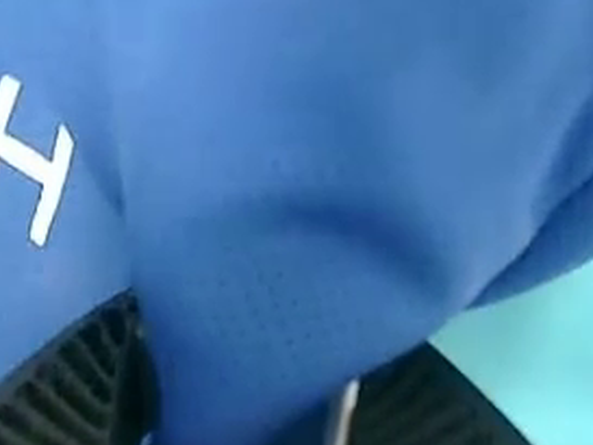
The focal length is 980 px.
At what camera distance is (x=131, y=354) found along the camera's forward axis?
11.7 centimetres

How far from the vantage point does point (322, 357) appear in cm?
10.8

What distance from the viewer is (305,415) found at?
0.113m

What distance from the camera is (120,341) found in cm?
11.7

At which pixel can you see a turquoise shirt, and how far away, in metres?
(591, 367), 0.240 metres

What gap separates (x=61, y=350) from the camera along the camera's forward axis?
0.113 meters

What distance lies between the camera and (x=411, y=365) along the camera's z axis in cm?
11.3

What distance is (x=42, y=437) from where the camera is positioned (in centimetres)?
9.9

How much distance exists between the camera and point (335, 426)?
108mm
